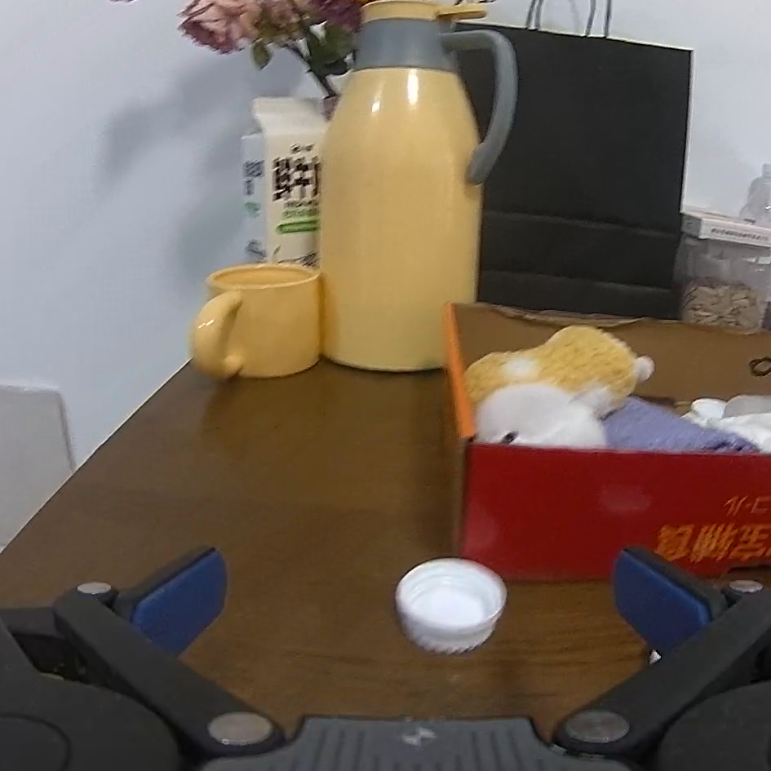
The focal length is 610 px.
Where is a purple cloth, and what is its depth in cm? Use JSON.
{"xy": [635, 427], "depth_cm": 31.8}
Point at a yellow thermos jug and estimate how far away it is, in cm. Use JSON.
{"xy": [404, 159], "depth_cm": 44.5}
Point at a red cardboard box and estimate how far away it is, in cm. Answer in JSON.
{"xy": [539, 512], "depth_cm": 24.4}
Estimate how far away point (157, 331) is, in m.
0.779
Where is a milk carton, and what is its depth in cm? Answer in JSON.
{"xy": [281, 155], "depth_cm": 52.0}
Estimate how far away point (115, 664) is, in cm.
6.9
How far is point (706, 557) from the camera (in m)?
0.256
